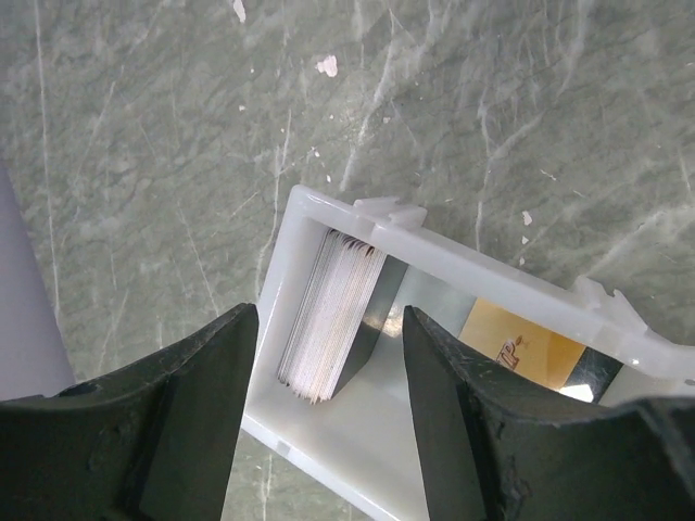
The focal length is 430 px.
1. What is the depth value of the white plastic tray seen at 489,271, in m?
0.143m
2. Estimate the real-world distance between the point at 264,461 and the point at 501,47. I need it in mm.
302mm
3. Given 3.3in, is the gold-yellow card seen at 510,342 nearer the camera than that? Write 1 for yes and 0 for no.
0
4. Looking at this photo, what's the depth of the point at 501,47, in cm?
20.1cm
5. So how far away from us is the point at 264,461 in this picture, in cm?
30.9cm
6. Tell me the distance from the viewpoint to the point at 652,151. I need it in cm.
18.3cm
